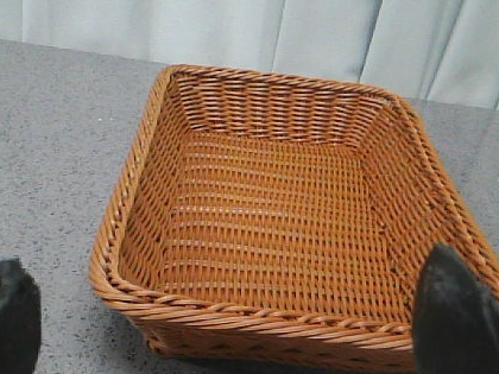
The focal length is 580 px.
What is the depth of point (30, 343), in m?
0.094
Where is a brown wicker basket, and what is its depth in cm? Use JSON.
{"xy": [277, 205], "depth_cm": 48.4}
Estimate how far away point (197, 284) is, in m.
0.389
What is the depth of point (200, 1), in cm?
71.3
